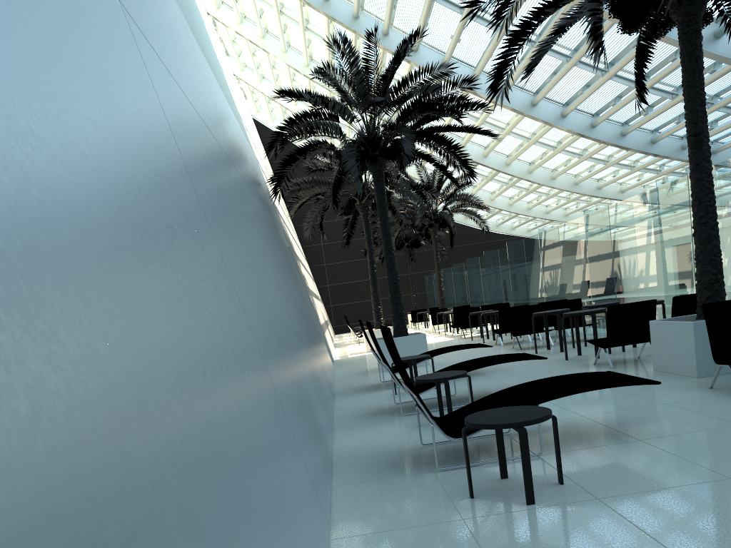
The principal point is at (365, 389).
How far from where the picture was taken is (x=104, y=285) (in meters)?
1.54

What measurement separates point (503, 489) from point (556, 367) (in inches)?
233

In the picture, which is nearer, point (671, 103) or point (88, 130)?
point (88, 130)

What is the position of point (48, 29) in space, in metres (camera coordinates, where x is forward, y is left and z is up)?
(1.89, 0.96, 1.09)

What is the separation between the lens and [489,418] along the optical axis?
13.1 ft

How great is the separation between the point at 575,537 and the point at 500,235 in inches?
1428

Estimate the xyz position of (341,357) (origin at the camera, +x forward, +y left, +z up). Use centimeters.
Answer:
(1810, 70, 93)

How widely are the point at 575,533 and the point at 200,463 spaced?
224 cm

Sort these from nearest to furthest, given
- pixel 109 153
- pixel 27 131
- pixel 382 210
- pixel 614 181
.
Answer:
pixel 27 131 → pixel 109 153 → pixel 382 210 → pixel 614 181

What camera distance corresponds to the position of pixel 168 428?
161 cm

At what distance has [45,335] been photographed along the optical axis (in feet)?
3.73

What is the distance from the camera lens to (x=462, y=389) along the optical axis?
8738 millimetres

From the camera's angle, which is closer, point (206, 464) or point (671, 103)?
point (206, 464)

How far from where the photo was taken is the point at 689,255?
9803 millimetres

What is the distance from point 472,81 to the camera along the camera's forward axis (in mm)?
11411

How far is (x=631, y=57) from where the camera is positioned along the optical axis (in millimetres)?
14199

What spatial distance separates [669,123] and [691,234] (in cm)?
1050

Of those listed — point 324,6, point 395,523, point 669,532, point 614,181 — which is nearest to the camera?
point 669,532

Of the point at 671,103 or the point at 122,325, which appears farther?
the point at 671,103

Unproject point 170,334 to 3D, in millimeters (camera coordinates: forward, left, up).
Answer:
(1958, 614, 175)

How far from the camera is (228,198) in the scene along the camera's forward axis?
17.4ft

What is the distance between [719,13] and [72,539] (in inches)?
425

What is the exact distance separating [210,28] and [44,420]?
21.9 metres
